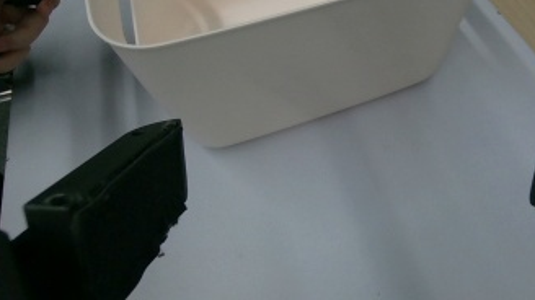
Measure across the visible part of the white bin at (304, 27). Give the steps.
Actual size ≈ 23.8 cm
Opposite edges: (93, 27), (455, 27)
Size in pixels = 455 - 93 = 362 px
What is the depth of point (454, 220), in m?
0.28
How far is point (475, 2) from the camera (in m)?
0.41
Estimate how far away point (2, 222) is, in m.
0.28
